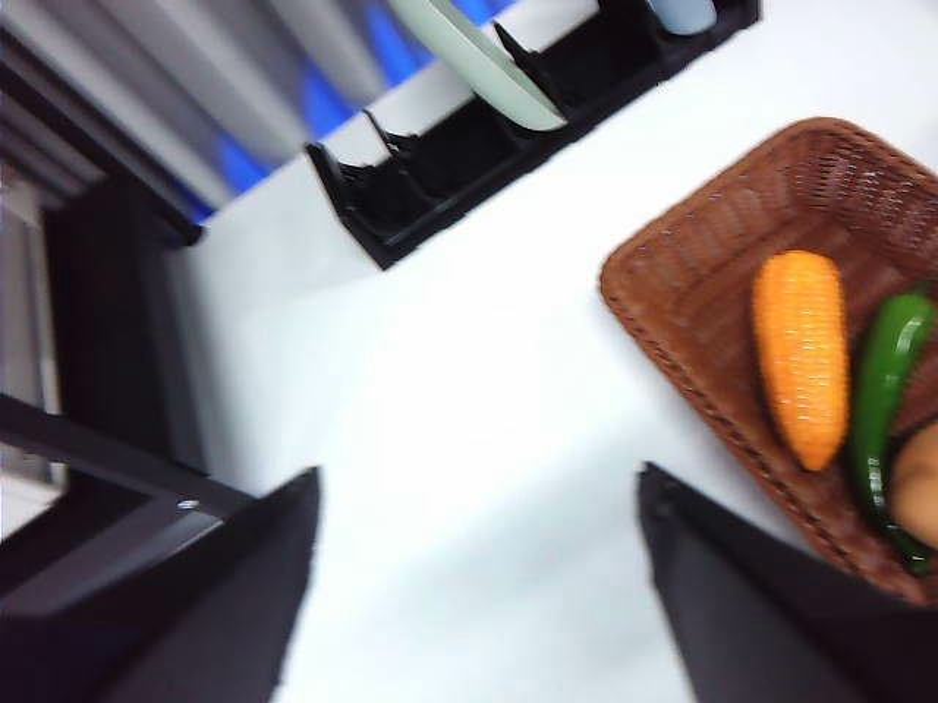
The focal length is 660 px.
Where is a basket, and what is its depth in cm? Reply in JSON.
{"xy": [825, 189], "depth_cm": 46.8}
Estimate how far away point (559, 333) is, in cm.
52.8
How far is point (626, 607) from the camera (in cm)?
41.9
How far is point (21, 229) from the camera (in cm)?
59.1
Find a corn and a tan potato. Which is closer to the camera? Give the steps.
Corn: at (799, 314), depth ~ 39.5 cm
Tan potato: at (913, 486), depth ~ 32.2 cm
Depths: 32.2 < 39.5
Closer: tan potato
